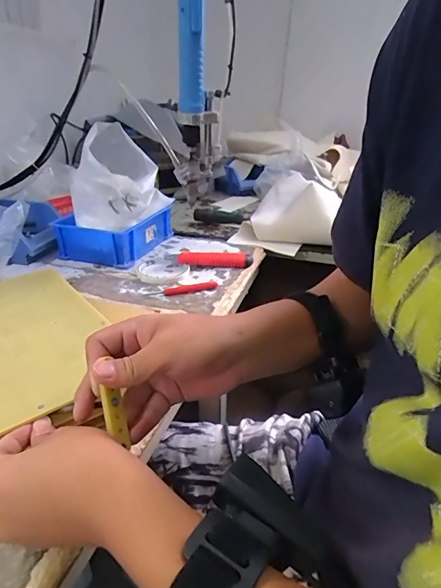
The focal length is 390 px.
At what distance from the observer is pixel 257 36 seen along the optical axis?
1.185 m

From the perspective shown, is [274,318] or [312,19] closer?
[274,318]

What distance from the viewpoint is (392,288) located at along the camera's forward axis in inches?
10.41

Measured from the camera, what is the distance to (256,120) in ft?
4.282

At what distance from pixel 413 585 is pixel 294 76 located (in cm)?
145.0

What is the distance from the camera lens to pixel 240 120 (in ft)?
4.164

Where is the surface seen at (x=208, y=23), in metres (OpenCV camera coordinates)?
(-0.016, -0.366, 0.532)

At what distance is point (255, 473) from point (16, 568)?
16.0 cm

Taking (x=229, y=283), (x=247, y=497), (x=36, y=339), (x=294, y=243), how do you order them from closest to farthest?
(x=247, y=497), (x=36, y=339), (x=229, y=283), (x=294, y=243)

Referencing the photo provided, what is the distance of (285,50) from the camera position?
1273 millimetres

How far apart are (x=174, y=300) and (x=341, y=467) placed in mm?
316

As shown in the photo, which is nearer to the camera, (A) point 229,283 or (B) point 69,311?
(B) point 69,311

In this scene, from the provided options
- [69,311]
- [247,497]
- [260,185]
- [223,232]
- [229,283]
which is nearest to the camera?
[247,497]

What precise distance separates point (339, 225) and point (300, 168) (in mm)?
739

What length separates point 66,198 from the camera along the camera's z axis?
0.836 m

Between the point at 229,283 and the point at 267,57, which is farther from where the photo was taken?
the point at 267,57

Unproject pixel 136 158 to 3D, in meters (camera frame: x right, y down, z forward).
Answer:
(-0.156, -0.253, 0.733)

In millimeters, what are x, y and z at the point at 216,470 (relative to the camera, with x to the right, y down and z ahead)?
(-4, 200, 448)

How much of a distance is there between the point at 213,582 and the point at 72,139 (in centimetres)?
108.6

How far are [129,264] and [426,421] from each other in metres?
0.527

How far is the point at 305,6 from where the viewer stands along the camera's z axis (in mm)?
1245

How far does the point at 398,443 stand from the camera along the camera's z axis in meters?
0.215

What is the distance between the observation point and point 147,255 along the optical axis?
690 millimetres
